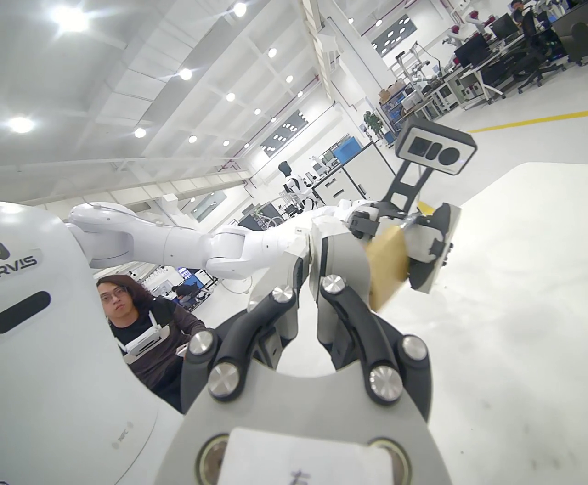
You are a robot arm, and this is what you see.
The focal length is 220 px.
Operator: checking depth order, the point at (522,93) or the point at (381,47) nearer the camera?
Robot: point at (522,93)
Operator: How far from the point at (522,93) is the point at (288,71) (meters)? Leave out the unit.
Robot: 4.59
Operator: Looking at this photo, what's the depth of the point at (97,104) (meters)? Leave out the unit.
Robot: 2.89
Operator: How far into the scene is the point at (92,231), counting from the camera (meters)? Leave out the unit.
Robot: 0.44
Operator: Is the point at (345,122) more in the foreground than the point at (414,380)? (yes/no)
Robot: no
Operator: Could you estimate how far the point at (288,71) is from the camera (meters)? Leave out the unit.
Robot: 5.18
Operator: need distance the point at (414,380) to the point at (381,47)
I need it in meters. Leave out the unit.
Robot: 7.24
